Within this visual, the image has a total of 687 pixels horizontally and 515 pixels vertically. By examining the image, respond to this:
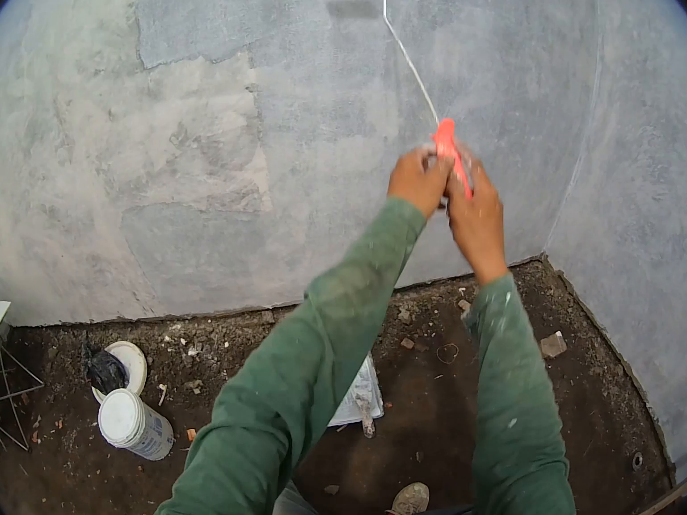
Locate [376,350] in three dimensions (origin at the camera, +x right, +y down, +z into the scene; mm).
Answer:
(115, 326, 930)

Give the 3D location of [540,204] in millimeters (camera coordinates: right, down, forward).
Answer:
(873, -236, 978)

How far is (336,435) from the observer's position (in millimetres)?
712

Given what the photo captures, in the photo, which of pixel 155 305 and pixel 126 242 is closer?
pixel 126 242

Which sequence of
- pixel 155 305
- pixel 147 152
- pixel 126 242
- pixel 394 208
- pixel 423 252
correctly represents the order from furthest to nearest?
1. pixel 423 252
2. pixel 155 305
3. pixel 126 242
4. pixel 147 152
5. pixel 394 208

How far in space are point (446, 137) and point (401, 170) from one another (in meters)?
0.096

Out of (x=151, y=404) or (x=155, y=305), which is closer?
(x=151, y=404)

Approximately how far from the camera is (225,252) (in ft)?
2.583

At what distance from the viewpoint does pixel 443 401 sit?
808 millimetres

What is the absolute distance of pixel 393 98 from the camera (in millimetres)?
606

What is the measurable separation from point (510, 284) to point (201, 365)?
94.7cm

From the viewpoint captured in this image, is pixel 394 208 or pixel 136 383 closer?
pixel 394 208

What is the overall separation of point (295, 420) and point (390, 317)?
33.76 inches

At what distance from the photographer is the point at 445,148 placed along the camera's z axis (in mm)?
323

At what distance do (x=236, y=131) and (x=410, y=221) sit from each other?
1.698 feet

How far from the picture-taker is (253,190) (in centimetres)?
69.0

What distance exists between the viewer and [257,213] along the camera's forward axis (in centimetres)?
73.5

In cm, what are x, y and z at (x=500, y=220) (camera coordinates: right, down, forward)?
(18.6, -4.4, 28.7)

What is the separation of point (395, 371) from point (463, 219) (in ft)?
2.412

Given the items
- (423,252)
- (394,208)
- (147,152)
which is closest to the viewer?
(394,208)

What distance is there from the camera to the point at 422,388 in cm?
84.3

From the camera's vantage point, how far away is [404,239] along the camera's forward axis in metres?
0.275

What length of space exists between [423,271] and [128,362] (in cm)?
122.9
